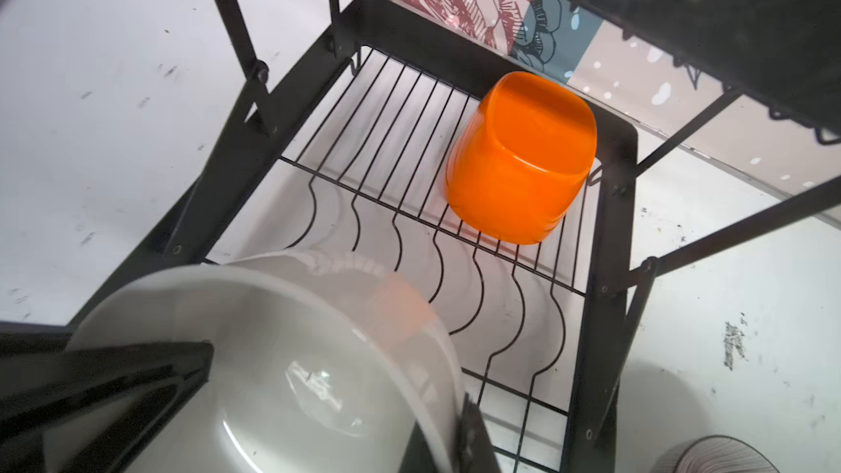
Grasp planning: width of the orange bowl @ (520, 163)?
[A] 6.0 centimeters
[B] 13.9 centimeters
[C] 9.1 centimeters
[C]
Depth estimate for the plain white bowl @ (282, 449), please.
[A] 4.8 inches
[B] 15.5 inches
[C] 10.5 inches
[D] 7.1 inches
[A]
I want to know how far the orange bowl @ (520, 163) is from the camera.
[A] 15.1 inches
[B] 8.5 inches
[B]
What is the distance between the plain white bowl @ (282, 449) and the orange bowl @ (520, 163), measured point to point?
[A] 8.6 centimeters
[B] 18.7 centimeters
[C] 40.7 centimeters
[B]
